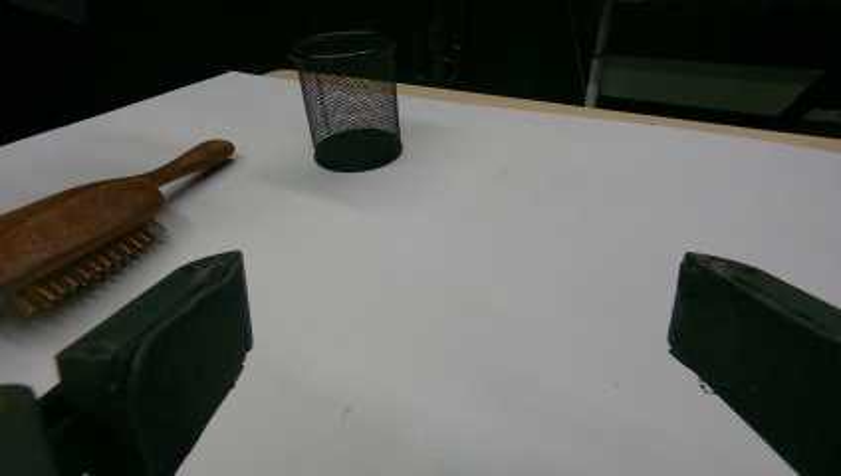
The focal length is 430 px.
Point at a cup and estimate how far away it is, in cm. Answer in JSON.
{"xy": [350, 94], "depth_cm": 33.8}
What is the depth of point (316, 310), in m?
0.244
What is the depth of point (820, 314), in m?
0.060
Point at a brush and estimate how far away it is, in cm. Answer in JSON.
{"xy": [78, 229], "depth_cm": 25.0}
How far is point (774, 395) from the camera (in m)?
0.064
